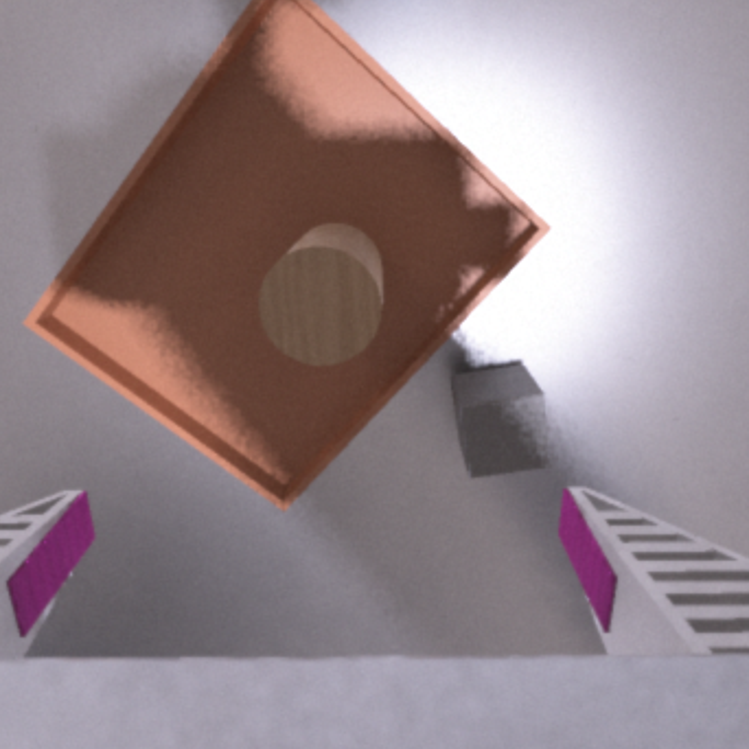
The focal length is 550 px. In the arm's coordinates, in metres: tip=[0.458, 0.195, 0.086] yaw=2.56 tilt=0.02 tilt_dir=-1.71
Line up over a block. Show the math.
Block: at (500, 421)
Going straight down, the gripper lands at: (351, 351)
Offset right in the picture ≈ 0.066 m
Offset up in the picture ≈ -0.049 m
Picture right, in the arm's axes = (cos(yaw), sin(yaw)) = (cos(2.56), sin(2.56)) = (-0.836, 0.549)
Picture up, in the arm's axes = (-sin(yaw), cos(yaw)) = (-0.549, -0.836)
Move = offset right * picture right + offset up * picture up = 0.066 * (-0.836, 0.549) + (-0.049) * (-0.549, -0.836) = (-0.028, 0.077) m
Goal = tip + move = (0.458, 0.195) + (-0.028, 0.077) = (0.430, 0.272) m
Distance to move = sqrt((-0.028)^2 + 0.077^2) = 0.082 m
Lined up already (within 0.02 m)? 0.082 >= 0.02, so no
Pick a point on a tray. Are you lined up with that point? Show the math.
Tray: at (242, 204)
Going straight down, the gripper lands at: (351, 351)
Offset right in the picture ≈ -0.054 m
Offset up in the picture ≈ 0.048 m
Picture right, in the arm's axes = (cos(yaw), sin(yaw)) = (cos(2.56), sin(2.56)) = (-0.836, 0.549)
Picture up, in the arm's axes = (-sin(yaw), cos(yaw)) = (-0.549, -0.836)
Move = offset right * picture right + offset up * picture up = -0.054 * (-0.836, 0.549) + 0.048 * (-0.549, -0.836) = (0.019, -0.070) m
Goal = tip + move = (0.458, 0.195) + (0.019, -0.070) = (0.477, 0.125) m
Distance to move = sqrt(0.019^2 + (-0.070)^2) = 0.073 m
Lined up (within 0.02 m)? 0.073 >= 0.02, so no
